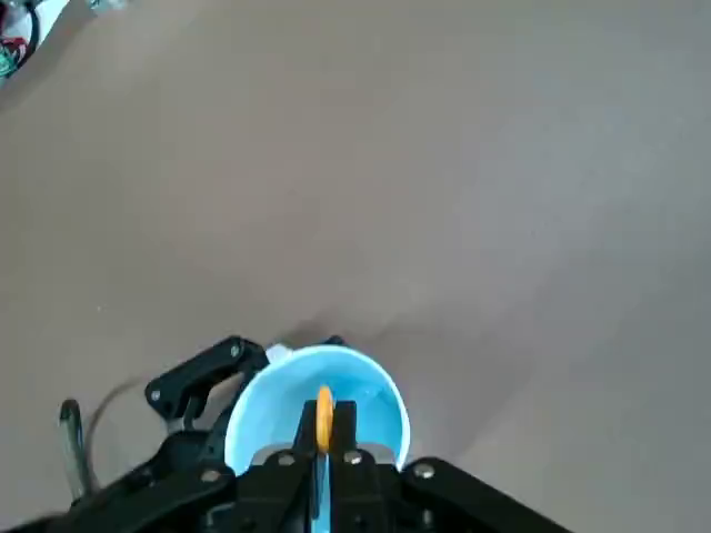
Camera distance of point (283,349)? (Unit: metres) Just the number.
0.208
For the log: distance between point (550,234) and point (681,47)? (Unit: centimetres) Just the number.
13.9
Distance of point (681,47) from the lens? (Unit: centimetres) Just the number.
25.8
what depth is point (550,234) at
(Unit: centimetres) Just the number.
25.4
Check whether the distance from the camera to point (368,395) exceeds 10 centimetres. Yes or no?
yes
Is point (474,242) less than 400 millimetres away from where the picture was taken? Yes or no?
yes
